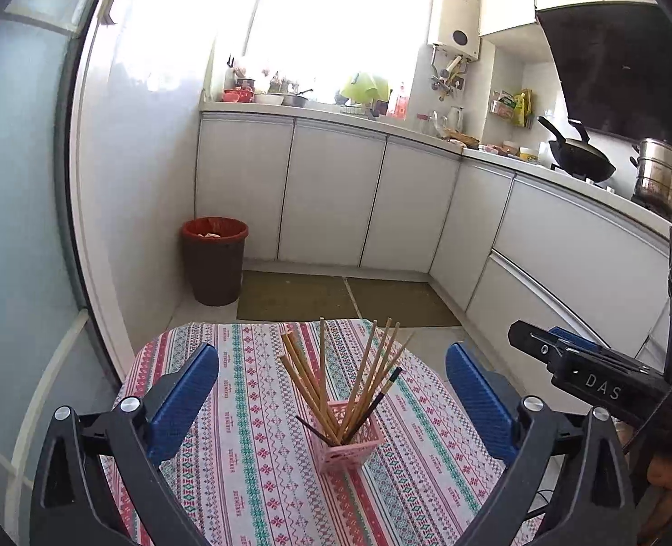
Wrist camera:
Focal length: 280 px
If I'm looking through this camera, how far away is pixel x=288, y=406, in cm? 44.2 cm
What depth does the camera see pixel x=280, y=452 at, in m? 0.359 m
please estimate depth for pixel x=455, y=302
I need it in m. 1.289 m
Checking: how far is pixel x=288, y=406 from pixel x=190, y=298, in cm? 81.8 cm
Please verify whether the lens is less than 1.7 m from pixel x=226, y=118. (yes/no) yes
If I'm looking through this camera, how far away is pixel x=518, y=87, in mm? 1227 mm
